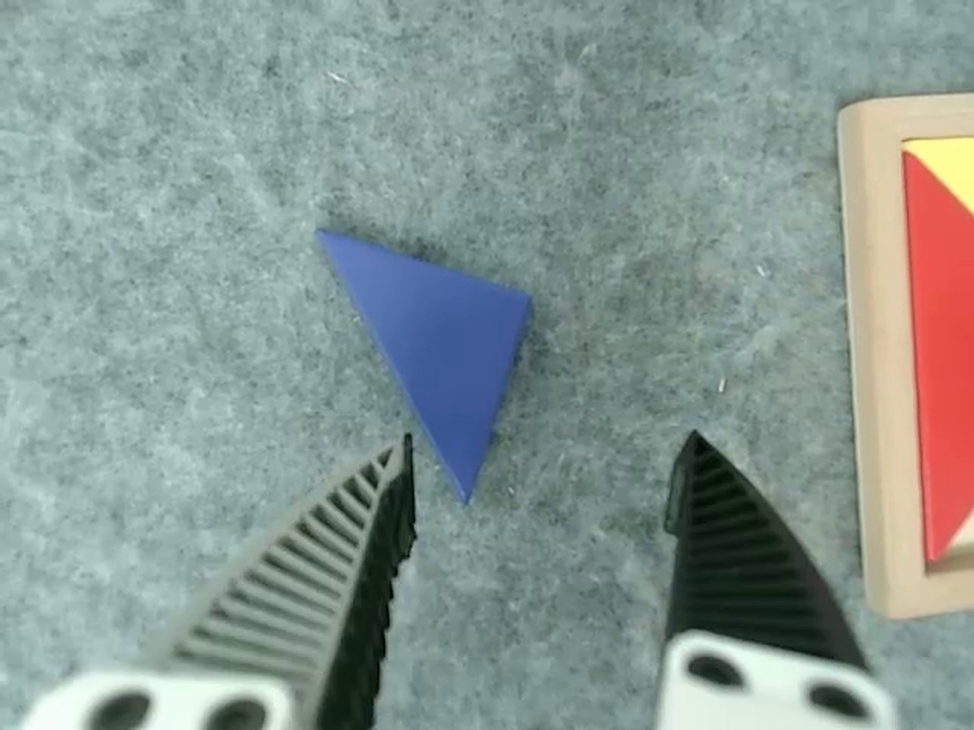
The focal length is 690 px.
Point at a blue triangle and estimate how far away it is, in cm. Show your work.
Pixel: (434, 339)
Edges: (391, 367), (526, 293)
Apparent span = sqrt((526 - 391)^2 + (367 - 293)^2) = 154 px
True span: about 3.3 cm
Distance = focal length * true span / apparent span = 690 * 3.3 / 154 = 14.8 cm
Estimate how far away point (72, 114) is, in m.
0.146
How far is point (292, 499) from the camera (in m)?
0.153
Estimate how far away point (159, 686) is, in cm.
7.1
